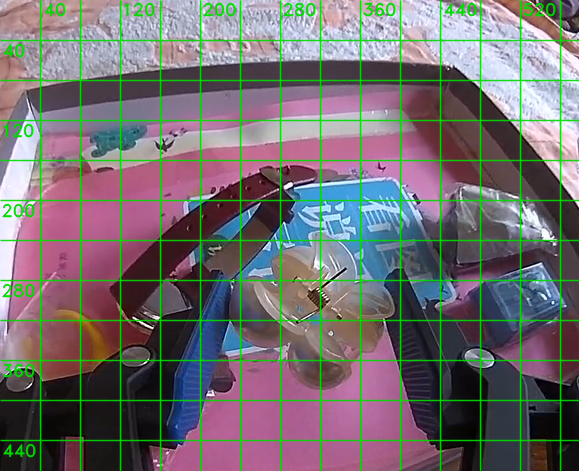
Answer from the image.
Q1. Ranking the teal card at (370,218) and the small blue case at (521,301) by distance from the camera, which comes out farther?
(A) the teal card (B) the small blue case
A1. (A) the teal card

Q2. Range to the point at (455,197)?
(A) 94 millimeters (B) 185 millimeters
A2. (B) 185 millimeters

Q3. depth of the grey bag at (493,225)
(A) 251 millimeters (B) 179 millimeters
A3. (B) 179 millimeters

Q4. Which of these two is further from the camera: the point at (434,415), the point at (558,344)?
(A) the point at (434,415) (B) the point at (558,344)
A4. (B) the point at (558,344)

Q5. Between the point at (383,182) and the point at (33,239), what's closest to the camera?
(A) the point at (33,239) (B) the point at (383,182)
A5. (A) the point at (33,239)

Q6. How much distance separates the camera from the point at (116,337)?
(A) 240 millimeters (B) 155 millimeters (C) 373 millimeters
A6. (B) 155 millimeters

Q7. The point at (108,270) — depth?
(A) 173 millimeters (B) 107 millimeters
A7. (A) 173 millimeters

